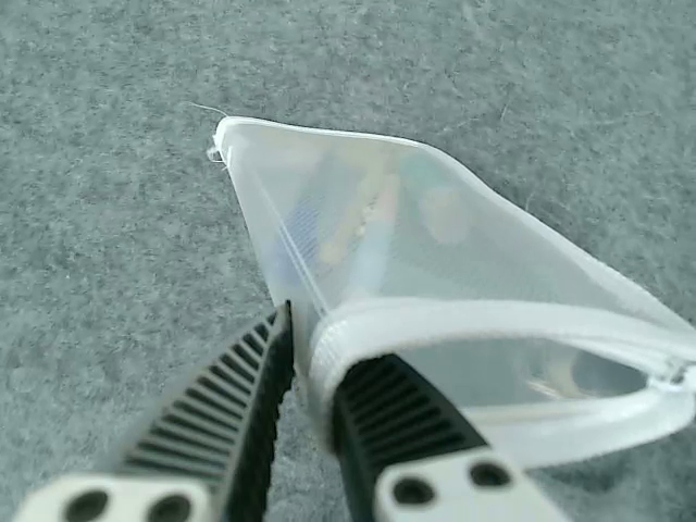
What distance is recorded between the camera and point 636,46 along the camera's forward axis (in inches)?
12.14

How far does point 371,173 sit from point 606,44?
0.581 feet

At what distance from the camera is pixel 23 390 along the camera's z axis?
9.87 inches

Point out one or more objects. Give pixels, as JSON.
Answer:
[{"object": "pouch", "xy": [435, 245]}]

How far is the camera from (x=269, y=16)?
297 mm

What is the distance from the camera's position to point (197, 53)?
0.948 feet

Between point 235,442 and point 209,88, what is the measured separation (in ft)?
0.817

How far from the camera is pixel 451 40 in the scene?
30.2 cm

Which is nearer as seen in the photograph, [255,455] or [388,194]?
[255,455]

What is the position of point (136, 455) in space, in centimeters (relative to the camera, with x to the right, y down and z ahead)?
(-3.4, 3.1, 7.9)

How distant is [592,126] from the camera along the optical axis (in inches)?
11.80

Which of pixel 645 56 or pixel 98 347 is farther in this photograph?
pixel 645 56

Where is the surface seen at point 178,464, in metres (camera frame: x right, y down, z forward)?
(-0.027, 0.032, 0.079)

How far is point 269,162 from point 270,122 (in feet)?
0.133

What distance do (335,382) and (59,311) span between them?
0.215 meters

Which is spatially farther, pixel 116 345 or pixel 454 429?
pixel 116 345

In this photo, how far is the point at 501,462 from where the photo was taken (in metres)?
0.076

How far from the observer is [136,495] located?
69 mm
